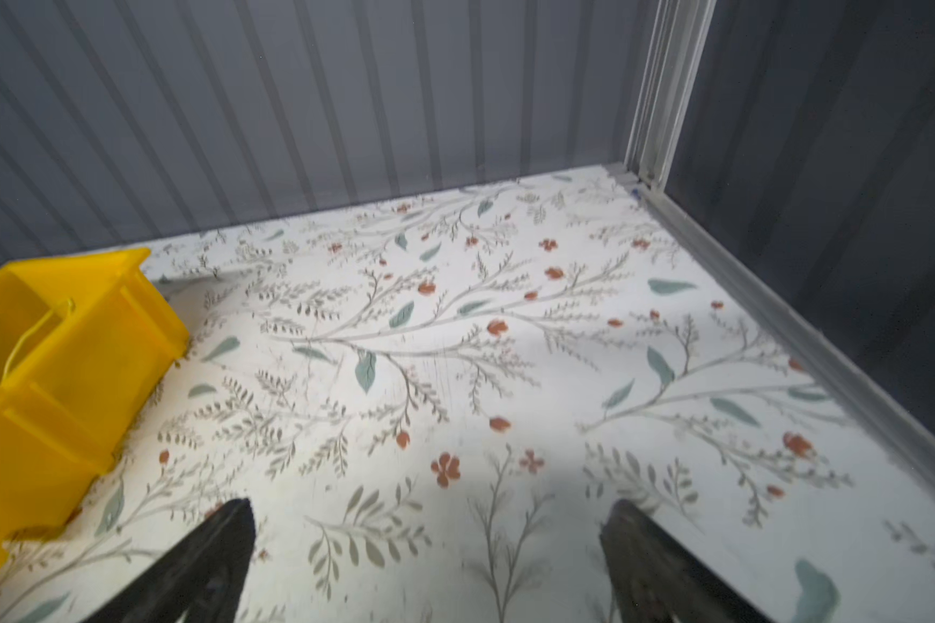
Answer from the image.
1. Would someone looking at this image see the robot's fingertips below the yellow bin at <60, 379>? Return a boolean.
True.
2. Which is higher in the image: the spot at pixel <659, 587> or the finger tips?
The finger tips are higher in the image.
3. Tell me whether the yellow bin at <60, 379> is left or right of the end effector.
The yellow bin at <60, 379> is positioned to the gripper's left.
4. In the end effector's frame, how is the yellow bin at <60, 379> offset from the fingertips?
The hand-frame displacement from the fingertips to the yellow bin at <60, 379> is 201 millimeters left, 32 millimeters down and 103 millimeters forward.
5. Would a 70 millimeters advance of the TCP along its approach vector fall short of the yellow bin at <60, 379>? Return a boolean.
True
